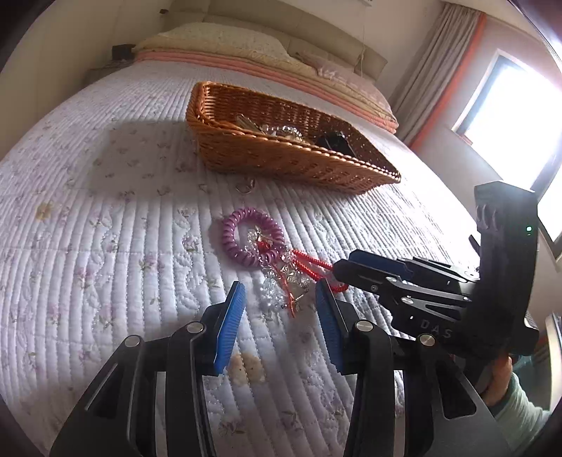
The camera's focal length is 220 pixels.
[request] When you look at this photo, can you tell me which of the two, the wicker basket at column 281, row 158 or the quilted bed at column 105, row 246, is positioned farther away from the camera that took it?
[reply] the wicker basket
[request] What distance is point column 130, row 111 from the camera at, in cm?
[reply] approximately 24.1 cm
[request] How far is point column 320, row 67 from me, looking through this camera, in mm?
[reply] approximately 956 mm
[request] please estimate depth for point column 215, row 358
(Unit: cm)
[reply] approximately 6.1 cm
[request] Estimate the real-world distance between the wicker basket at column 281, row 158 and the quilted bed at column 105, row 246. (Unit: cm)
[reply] approximately 17.3 cm
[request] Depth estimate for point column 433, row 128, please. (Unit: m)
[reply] approximately 1.505 m
